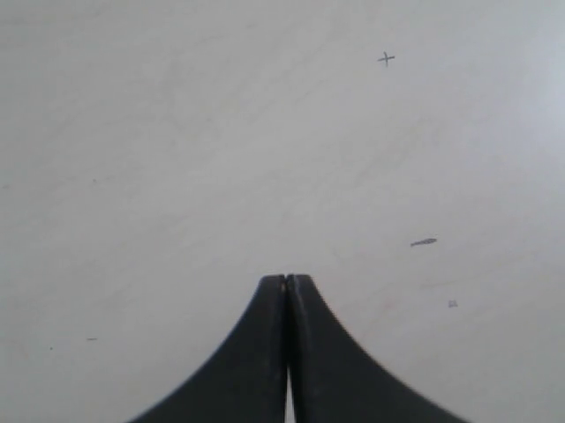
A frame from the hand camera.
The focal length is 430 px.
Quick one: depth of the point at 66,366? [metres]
0.194 meters.
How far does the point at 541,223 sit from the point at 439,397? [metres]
0.107 meters.
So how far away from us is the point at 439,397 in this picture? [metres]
0.205 meters.
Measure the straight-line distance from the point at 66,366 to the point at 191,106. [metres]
0.138 meters.
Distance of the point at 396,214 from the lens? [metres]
0.228 meters.
